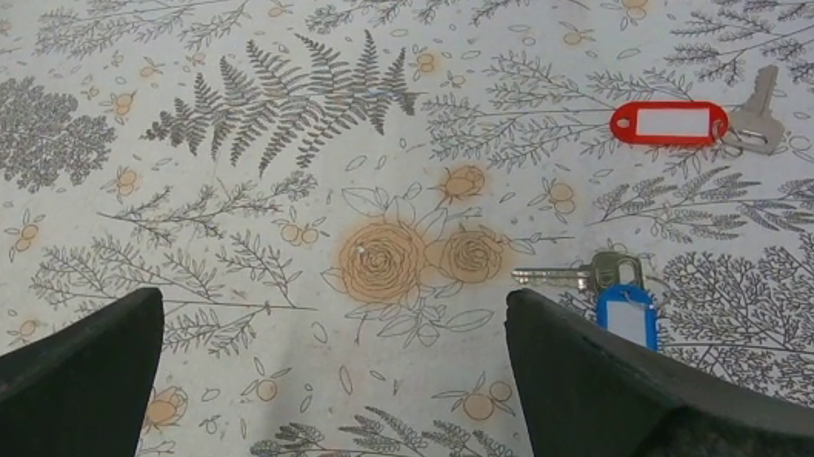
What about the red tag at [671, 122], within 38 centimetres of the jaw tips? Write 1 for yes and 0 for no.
1
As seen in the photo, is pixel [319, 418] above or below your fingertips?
below
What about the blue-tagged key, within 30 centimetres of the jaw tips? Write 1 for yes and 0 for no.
1
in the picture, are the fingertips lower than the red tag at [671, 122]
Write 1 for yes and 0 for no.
1
